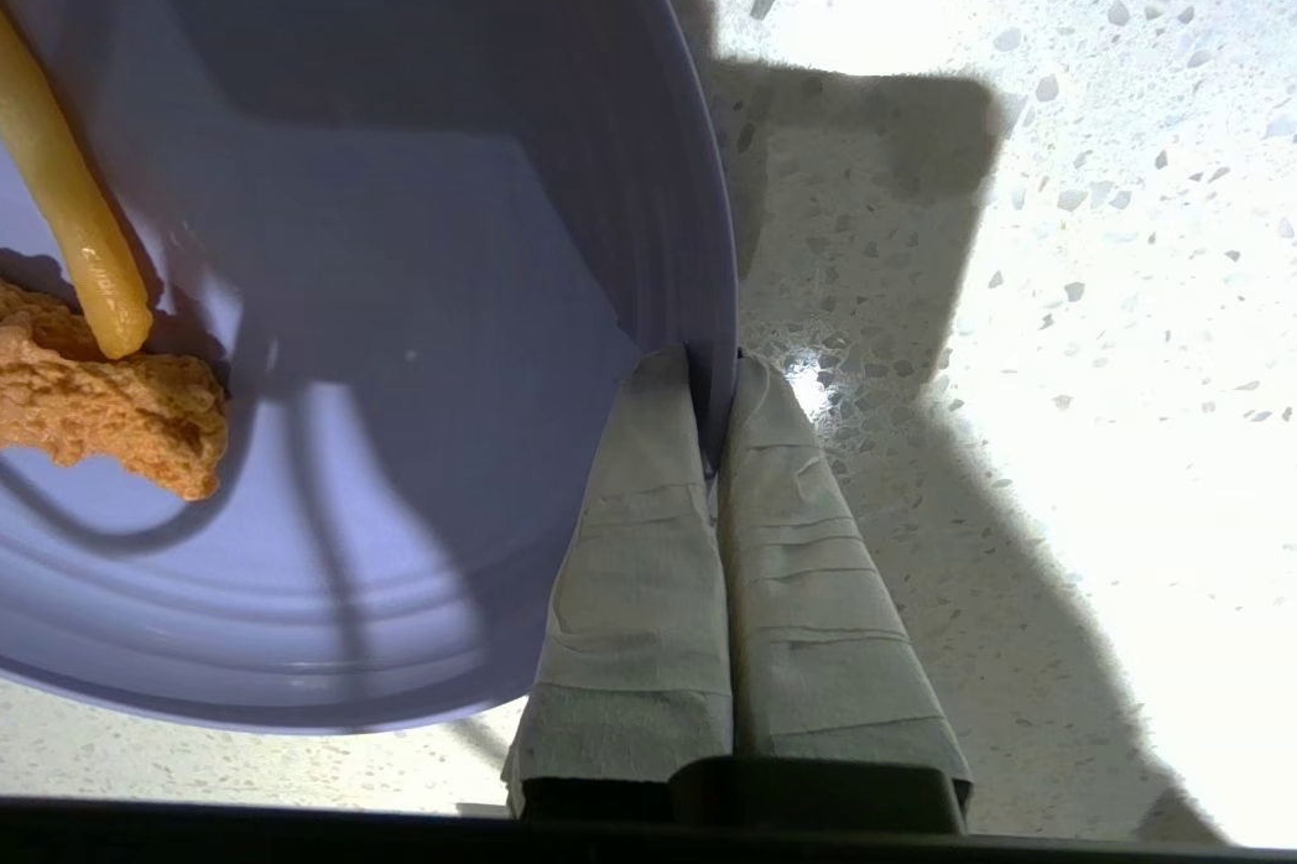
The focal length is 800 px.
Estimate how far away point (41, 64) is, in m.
0.121
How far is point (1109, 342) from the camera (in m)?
0.136
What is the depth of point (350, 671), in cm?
18.4
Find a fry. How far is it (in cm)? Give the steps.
Pixel: (38, 160)
Opposite edges: (14, 164), (73, 131)
Size in pixels = sqrt((73 - 14)^2 + (164 - 131)^2) = 68 px
Physical size ≈ 1.0 cm
Depth = focal length * physical size / size in pixels = 800 * 1.0 / 68 = 11.8 cm
